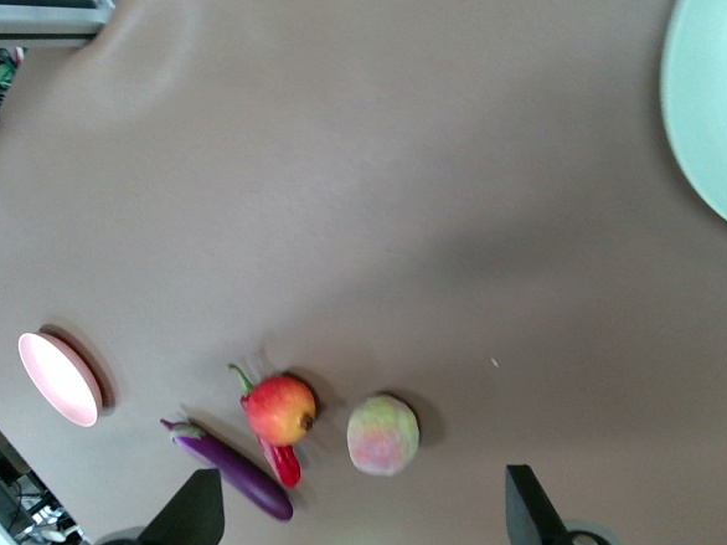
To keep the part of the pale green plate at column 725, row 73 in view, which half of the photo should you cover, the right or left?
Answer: Left
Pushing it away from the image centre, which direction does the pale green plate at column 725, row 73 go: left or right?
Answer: Right
